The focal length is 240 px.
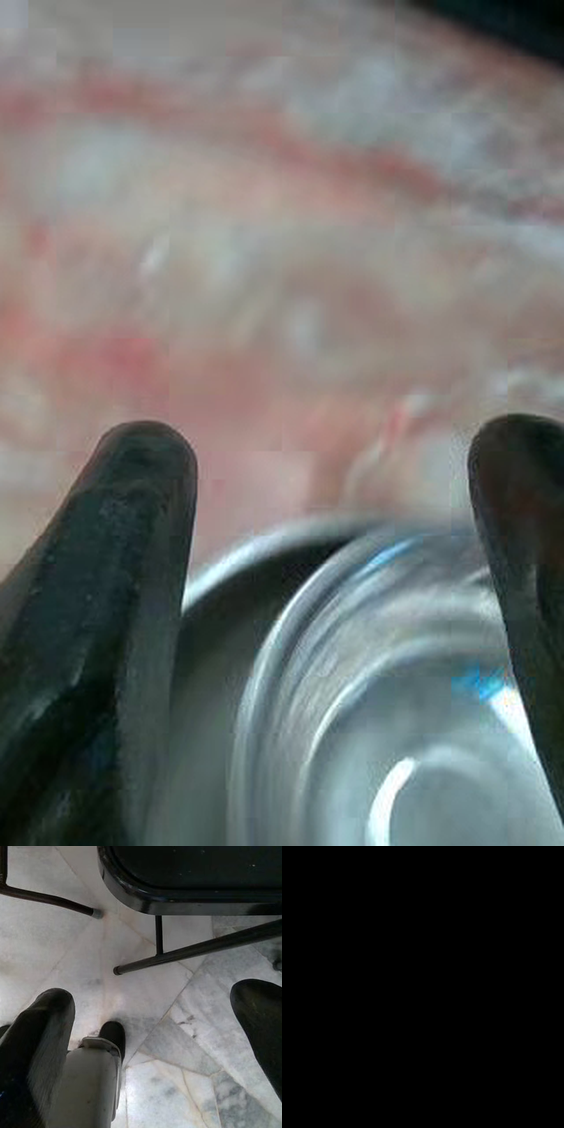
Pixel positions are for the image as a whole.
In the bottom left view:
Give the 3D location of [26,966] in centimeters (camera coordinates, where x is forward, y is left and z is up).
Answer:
(61.9, 30.9, 5.6)

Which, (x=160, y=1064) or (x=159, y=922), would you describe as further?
(x=160, y=1064)

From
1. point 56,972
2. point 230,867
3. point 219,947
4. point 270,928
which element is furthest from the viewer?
point 56,972

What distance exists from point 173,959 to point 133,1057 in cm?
30.9

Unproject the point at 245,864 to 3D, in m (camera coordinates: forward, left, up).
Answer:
(0.228, -0.098, 0.115)

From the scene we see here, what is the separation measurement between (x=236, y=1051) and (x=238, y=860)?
52.7 centimetres

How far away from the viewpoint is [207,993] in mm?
641

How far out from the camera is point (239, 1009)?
98 mm

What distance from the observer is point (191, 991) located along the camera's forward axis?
0.638 m

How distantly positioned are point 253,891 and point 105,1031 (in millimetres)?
456

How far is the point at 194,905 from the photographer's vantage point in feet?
0.750

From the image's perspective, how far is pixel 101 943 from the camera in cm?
63.0

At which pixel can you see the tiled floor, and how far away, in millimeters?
[7, 946], 619 millimeters

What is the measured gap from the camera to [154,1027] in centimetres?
63.1

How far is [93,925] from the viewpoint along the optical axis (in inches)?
24.83

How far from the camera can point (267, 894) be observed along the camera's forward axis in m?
0.228

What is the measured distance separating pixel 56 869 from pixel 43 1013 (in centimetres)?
68.2

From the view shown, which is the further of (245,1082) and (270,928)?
(245,1082)
